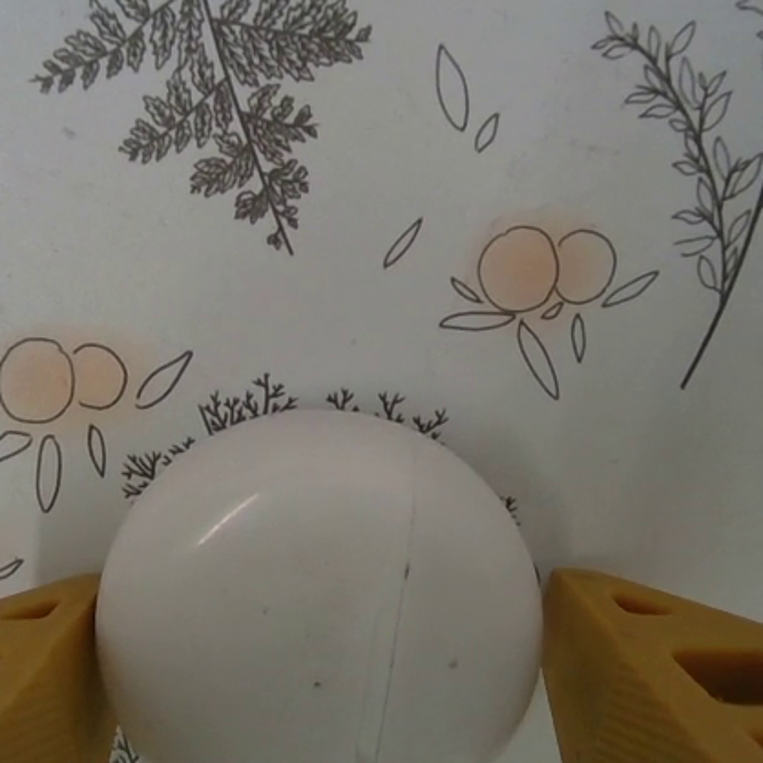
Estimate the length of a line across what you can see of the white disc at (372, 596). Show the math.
Actual size ≈ 4.8 cm
Opposite edges: (99, 596), (541, 596)
Apparent size = 541 − 99 = 442 px
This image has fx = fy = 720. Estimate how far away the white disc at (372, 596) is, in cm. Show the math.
Depth = focal length × actual size ÷ apparent size = 720 × 4.8 ÷ 442 = 7.8 cm
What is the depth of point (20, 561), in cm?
9.3
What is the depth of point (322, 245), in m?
0.08
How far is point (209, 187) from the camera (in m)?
0.08
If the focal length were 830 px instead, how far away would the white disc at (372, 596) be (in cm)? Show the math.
Depth = focal length × actual size ÷ apparent size = 830 × 4.8 ÷ 442 = 9.0 cm
